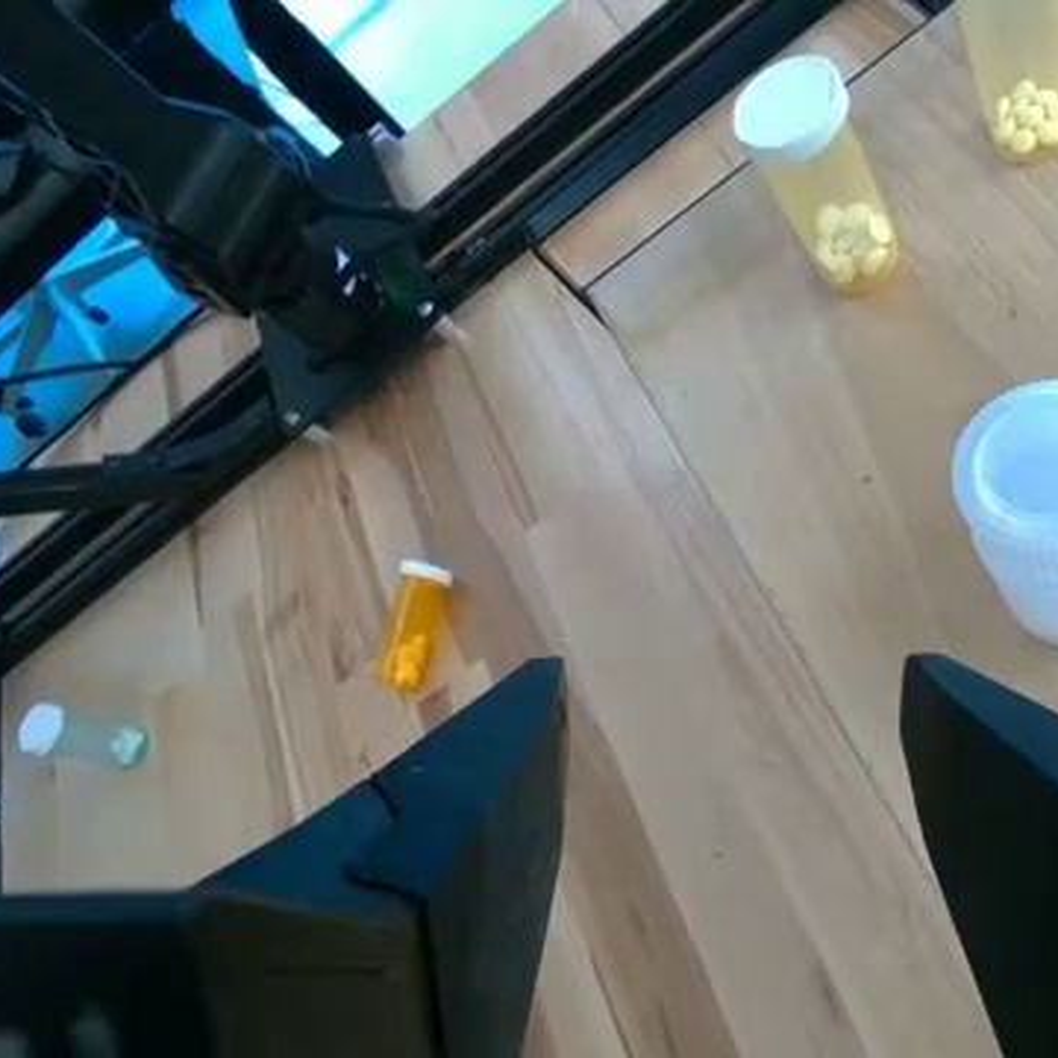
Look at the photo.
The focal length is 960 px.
- I'm curious how wide the yellow bottle near (794, 130) is.
- About 22 mm.
